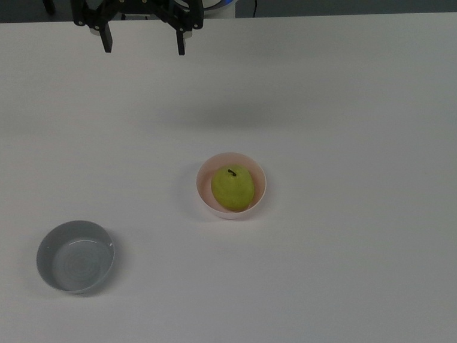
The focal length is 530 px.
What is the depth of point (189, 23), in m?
0.633
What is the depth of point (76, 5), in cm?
60.7
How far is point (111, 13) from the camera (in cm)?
61.1
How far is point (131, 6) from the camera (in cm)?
60.9
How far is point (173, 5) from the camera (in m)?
0.627
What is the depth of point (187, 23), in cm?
63.5
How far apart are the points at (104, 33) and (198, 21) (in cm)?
11.8
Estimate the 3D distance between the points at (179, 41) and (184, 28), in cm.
2.4
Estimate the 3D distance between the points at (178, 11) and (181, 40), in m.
0.034
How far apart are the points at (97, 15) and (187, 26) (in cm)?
10.5
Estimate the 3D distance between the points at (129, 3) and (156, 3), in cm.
3.2
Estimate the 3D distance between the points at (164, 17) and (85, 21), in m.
0.097
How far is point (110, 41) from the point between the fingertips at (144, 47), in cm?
4.4
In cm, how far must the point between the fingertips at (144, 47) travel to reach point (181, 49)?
5.1
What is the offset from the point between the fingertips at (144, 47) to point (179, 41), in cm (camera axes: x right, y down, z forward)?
4.7, 0.0, -2.4
